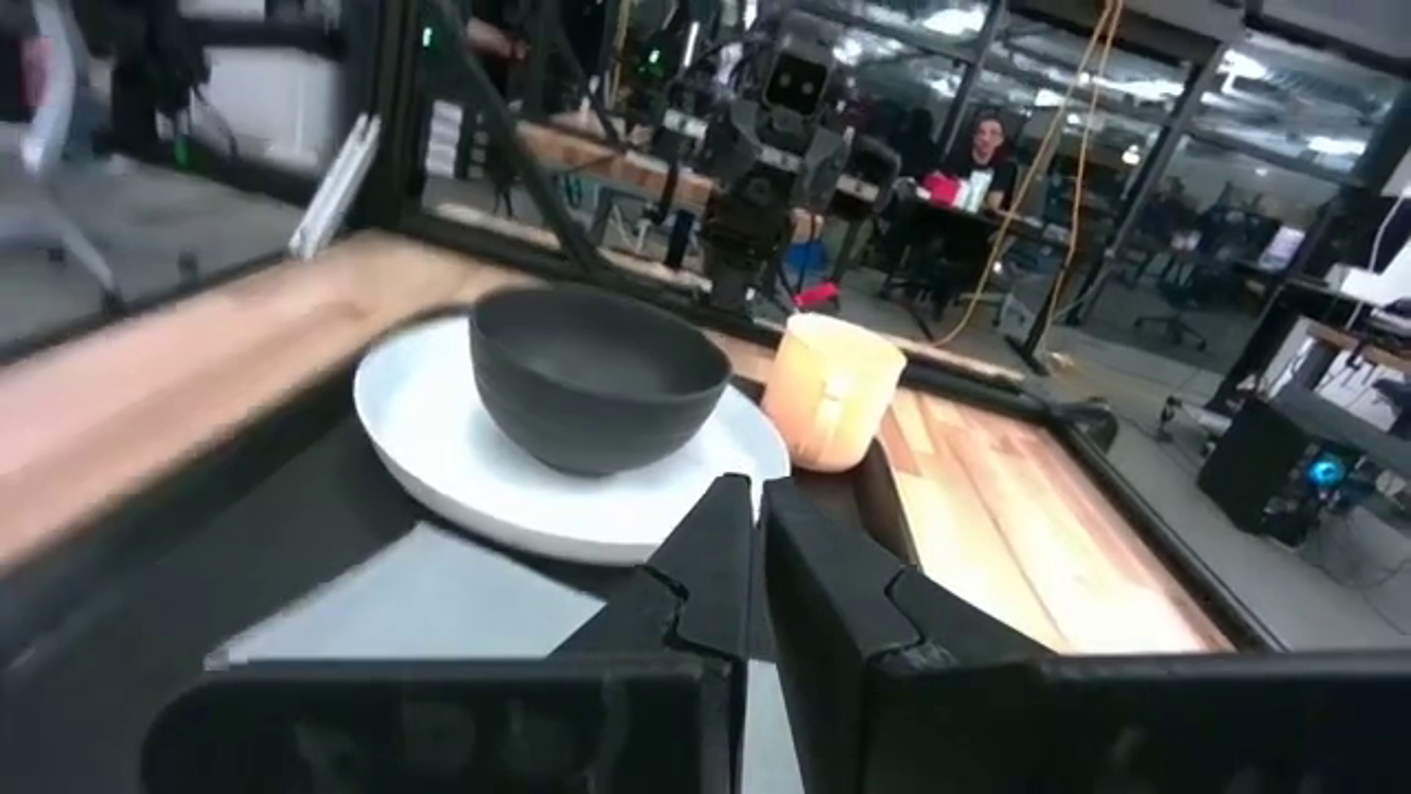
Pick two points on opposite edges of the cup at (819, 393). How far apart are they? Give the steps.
Actual size ≈ 8.1 cm
Edge pixels: (770, 375), (882, 416)
Size in the image = √((882 - 770)² + (416 - 375)²) = 119 px
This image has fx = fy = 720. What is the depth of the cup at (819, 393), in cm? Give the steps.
Distance from the camera = focal length × actual size / size in the image = 720 × 8.1 / 119 = 49.0 cm
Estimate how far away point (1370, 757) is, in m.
0.037
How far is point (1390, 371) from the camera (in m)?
3.219
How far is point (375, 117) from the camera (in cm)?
66.7
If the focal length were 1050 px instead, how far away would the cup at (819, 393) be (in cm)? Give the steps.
Distance from the camera = focal length × actual size / size in the image = 1050 × 8.1 / 119 = 71.5 cm
